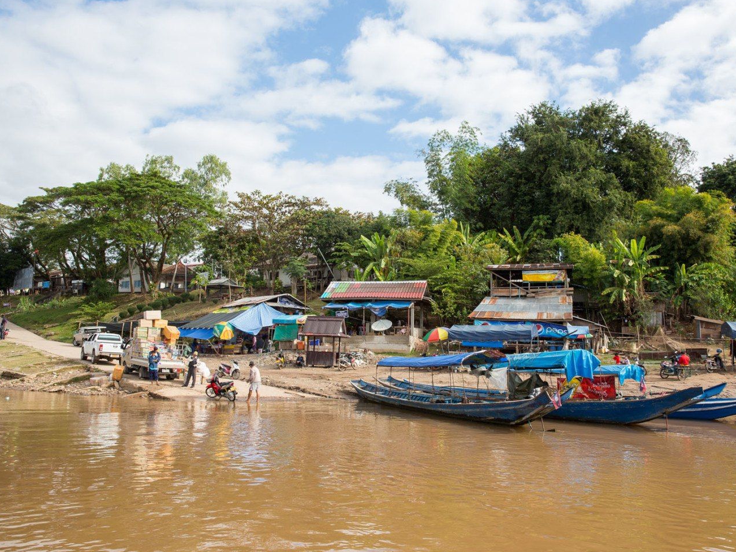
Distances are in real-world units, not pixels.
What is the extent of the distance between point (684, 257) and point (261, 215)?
29141mm

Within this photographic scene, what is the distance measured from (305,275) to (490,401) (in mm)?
29664

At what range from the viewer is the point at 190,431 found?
40.6 ft

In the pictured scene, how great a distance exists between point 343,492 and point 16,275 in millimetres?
63960

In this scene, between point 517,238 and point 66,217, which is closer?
point 517,238

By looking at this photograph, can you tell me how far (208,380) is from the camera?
19.4 metres

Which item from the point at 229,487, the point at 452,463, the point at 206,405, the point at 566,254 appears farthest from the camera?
the point at 566,254

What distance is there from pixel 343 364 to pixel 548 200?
20597 millimetres

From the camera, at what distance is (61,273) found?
204 feet

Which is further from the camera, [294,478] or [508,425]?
[508,425]

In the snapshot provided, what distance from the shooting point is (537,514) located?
7.14 meters

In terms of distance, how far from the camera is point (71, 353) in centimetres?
2861

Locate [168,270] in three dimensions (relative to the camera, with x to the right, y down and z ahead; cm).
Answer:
(-2079, -57, 5876)

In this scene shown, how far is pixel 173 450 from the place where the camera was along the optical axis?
10.3 m

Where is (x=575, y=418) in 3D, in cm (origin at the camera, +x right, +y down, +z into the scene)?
(594, 407, 1552)

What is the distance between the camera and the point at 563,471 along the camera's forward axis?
31.6ft

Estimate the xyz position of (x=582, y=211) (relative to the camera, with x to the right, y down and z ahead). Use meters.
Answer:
(14.14, -4.25, 35.82)

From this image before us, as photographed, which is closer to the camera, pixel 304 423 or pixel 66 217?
pixel 304 423

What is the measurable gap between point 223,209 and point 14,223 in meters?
26.1

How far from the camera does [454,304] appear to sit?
31.8 meters

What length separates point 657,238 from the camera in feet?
105

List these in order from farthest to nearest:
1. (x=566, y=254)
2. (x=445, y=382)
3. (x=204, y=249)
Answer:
(x=204, y=249) > (x=566, y=254) > (x=445, y=382)

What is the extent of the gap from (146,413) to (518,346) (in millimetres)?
16118
